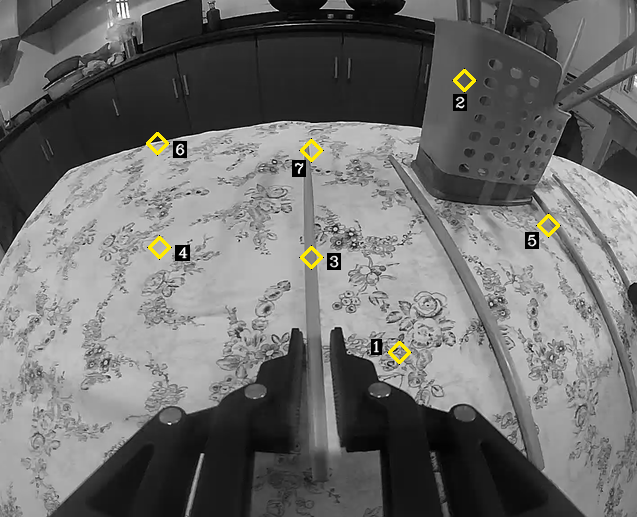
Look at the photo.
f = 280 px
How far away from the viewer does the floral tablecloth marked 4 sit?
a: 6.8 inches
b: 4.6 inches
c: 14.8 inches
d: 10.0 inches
a

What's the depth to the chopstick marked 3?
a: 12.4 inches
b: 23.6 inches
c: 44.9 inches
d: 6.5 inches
d

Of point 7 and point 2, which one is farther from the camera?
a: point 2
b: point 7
b

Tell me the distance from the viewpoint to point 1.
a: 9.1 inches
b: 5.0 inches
b

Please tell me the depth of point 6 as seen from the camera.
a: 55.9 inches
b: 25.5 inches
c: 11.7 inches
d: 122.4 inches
c

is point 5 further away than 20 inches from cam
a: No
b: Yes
a

